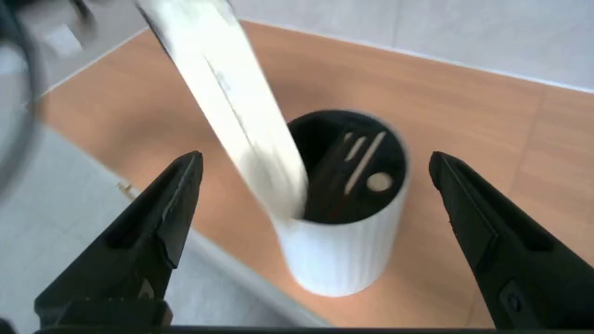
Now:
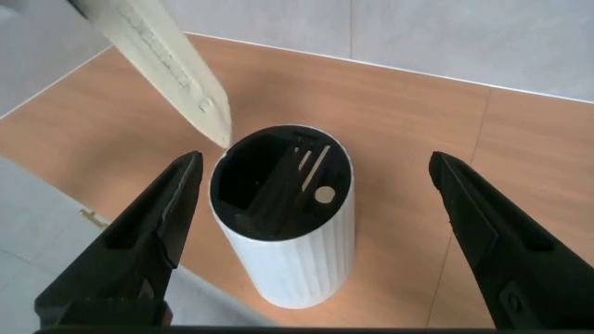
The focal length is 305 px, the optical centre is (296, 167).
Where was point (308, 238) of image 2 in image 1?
[361, 226]
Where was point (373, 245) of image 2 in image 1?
[411, 239]
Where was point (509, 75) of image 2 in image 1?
[568, 72]
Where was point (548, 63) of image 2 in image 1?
out of view
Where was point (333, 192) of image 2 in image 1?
[388, 180]
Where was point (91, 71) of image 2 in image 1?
[131, 50]
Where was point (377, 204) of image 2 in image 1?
[416, 198]
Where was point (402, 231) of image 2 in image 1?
[442, 227]
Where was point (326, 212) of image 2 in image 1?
[379, 201]
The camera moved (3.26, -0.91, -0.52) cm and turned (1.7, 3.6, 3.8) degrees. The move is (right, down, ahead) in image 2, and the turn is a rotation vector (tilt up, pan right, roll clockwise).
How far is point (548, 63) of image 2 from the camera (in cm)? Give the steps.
In image 1: out of view, so can't triangulate
Estimated depth ≈ 54.6 cm
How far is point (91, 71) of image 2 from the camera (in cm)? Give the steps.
In image 1: (131, 50)
Lens distortion: small
Without the rotation = (131, 50) rotated by (-1.7, -3.6, -3.8) degrees = (100, 68)
Parallax in x = 100 - 91 = 9 px, too small to triangulate
Estimated depth ≈ 95.6 cm
